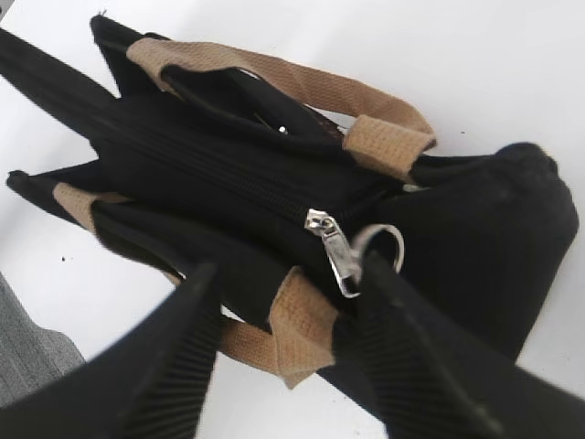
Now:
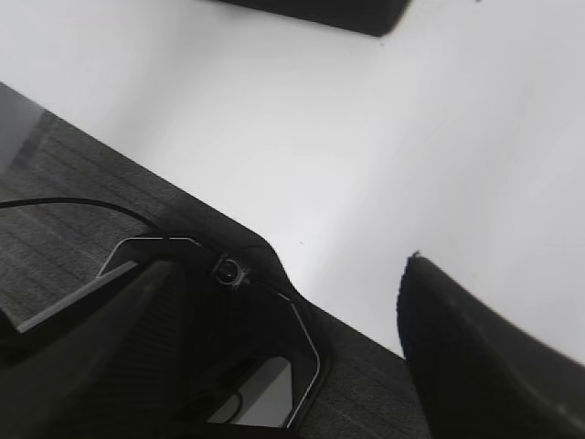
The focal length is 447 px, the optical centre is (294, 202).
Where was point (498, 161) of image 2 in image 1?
out of view
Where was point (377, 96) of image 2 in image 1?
out of view
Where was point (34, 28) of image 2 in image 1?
[108, 309]
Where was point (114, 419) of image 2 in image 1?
on the gripper
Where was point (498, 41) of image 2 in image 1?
out of view
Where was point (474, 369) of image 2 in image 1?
on the gripper
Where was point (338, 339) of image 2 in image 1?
out of view
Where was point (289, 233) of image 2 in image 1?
out of view
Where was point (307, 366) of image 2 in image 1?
out of view
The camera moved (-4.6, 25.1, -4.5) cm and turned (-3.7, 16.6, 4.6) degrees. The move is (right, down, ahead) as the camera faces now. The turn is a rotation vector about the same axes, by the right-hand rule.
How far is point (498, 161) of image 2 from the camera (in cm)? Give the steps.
Match in image 1: out of view, so can't triangulate
Estimated depth ≈ 32.5 cm
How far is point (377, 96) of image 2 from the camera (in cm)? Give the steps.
Match in image 1: out of view, so can't triangulate
Estimated depth ≈ 34.6 cm
